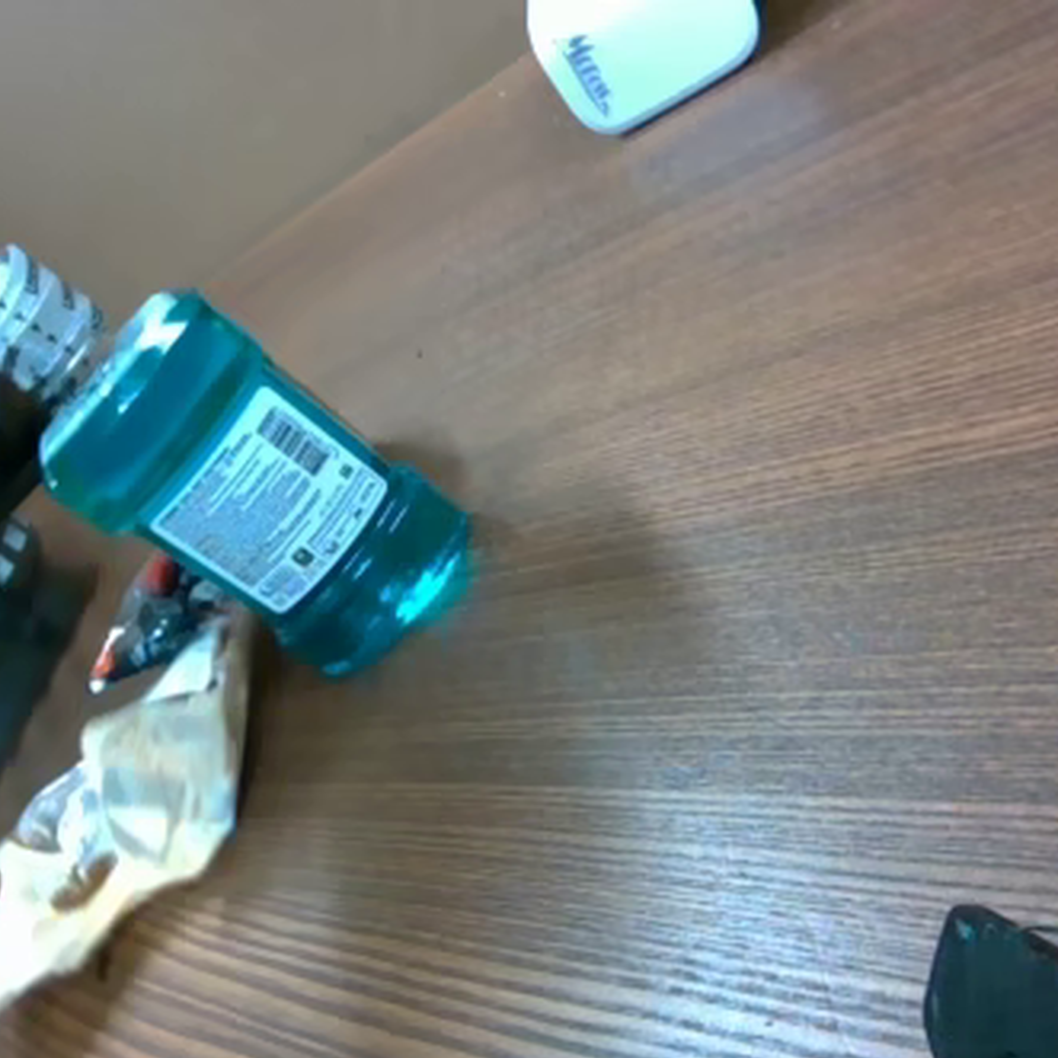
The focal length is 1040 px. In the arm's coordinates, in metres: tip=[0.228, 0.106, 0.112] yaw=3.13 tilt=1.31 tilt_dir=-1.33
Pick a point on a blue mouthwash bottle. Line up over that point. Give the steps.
Blue mouthwash bottle: at (202, 458)
Spot straight below the gripper: below the picture
Offset right in the picture ≈ -0.126 m
Offset up in the picture ≈ 0.206 m
Picture right, in the arm's axes = (cos(yaw), sin(yaw)) = (cos(3.13), sin(3.13)) = (-1.000, 0.012)
Picture up, in the arm's axes = (-sin(yaw), cos(yaw)) = (-0.012, -1.000)
Move = offset right × picture right + offset up × picture up = -0.126 × (-1.000, 0.012) + 0.206 × (-0.012, -1.000) = (0.124, -0.208) m
Goal = tip + move = (0.228, 0.106) + (0.124, -0.208) = (0.352, -0.102) m
Distance to move = √(0.124² + (-0.208)²) = 0.242 m
Lined up already (within 0.02 m)? 0.242 ≥ 0.02, so no
